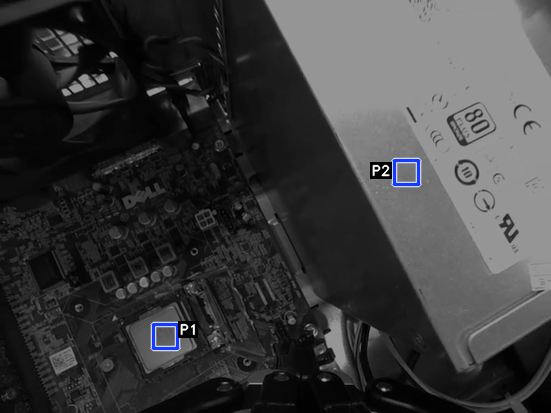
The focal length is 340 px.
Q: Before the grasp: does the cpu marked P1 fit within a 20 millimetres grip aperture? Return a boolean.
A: False
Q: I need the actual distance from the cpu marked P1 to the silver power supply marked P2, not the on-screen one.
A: 173 millimetres.
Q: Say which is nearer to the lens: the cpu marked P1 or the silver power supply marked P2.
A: The silver power supply.
